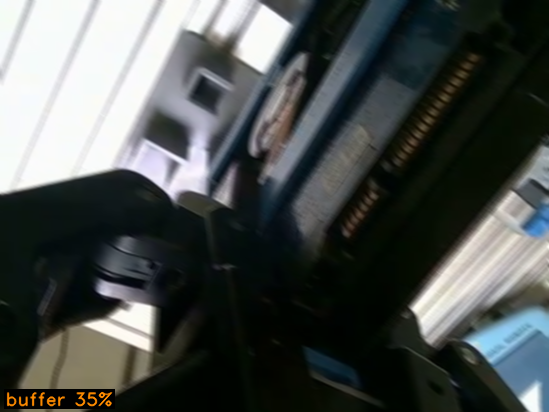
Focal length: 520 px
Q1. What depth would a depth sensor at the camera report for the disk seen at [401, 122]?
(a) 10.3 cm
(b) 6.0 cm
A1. (a) 10.3 cm

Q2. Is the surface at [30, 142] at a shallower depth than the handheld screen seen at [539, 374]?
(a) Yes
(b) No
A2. (a) Yes

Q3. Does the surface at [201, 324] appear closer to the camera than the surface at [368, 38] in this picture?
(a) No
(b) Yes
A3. (b) Yes

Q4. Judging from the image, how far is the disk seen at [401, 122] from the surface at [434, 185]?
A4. 1.4 cm

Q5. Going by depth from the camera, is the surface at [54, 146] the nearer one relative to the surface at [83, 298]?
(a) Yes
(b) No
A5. (b) No

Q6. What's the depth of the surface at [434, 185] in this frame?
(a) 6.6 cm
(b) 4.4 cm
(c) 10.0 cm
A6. (c) 10.0 cm

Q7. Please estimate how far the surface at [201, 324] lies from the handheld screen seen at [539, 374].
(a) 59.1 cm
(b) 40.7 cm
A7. (a) 59.1 cm

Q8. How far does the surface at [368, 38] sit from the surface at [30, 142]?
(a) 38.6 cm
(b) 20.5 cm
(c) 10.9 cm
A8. (a) 38.6 cm

